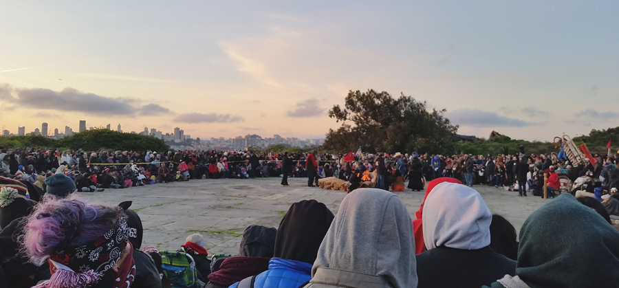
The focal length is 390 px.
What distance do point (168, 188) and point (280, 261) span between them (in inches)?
589

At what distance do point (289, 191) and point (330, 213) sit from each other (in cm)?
1322

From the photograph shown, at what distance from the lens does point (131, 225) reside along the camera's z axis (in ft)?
9.59

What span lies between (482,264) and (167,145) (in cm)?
4685

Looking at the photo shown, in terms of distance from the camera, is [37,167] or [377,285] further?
[37,167]

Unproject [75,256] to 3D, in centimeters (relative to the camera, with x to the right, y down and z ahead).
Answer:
(-105, 50, 175)

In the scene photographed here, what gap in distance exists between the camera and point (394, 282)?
1478mm

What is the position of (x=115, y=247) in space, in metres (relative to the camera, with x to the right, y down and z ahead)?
(-0.92, 0.49, 1.87)

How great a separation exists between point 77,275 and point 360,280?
1.27m

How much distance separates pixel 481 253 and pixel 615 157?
16148mm

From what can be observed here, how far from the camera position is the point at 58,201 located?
69.7 inches

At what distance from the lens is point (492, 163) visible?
18094 millimetres

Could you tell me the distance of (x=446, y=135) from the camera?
34.1 metres

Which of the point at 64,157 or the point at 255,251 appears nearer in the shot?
the point at 255,251

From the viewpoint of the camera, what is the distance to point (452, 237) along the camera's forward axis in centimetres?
200

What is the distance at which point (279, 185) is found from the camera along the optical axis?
17688 millimetres

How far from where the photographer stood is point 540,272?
138 centimetres

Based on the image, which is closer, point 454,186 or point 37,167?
point 454,186

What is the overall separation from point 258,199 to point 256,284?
35.7 ft

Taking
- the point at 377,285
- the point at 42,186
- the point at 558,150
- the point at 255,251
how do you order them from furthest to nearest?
the point at 558,150 → the point at 42,186 → the point at 255,251 → the point at 377,285

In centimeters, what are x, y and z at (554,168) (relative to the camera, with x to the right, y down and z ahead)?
(1024, 103, 1639)

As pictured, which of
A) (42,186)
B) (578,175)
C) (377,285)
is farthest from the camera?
(578,175)

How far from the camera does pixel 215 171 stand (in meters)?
21.5
